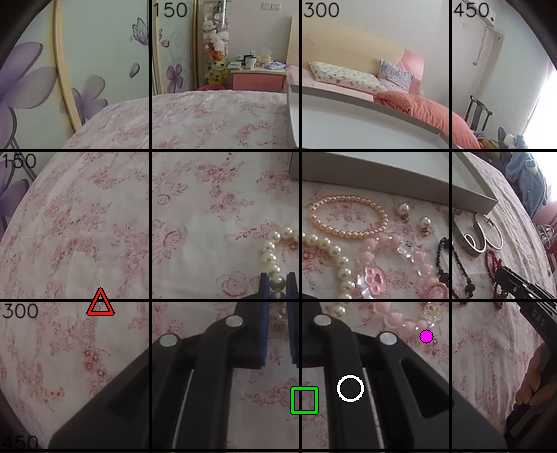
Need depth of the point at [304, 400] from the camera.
Around 3.5 inches.
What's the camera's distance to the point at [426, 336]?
Around 4.5 inches.
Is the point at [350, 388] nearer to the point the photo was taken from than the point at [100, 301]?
Yes.
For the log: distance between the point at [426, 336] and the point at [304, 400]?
Around 4.0 inches.
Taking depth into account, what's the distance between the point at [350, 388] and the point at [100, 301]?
Around 6.1 inches.
